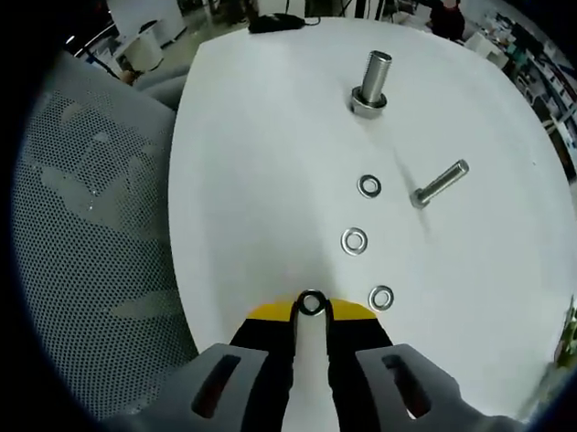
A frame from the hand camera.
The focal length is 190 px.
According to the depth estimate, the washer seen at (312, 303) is 11.8 cm from the camera.
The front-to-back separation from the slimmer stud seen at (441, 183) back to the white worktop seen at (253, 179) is 5.2 cm.
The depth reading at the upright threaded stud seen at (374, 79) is 11.9 cm.
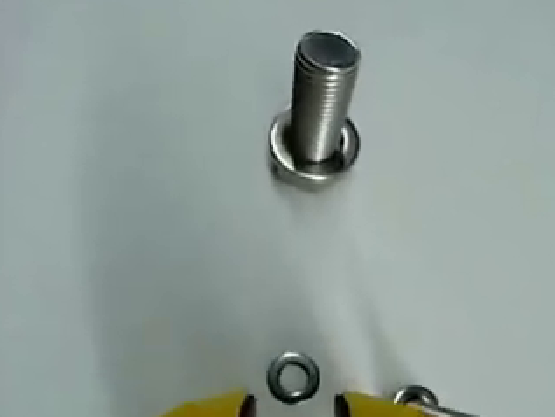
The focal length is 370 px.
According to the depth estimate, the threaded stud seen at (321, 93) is 10.6 cm from the camera.
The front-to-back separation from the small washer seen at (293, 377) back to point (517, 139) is 4.2 cm.
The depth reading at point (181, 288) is 13.7 cm.
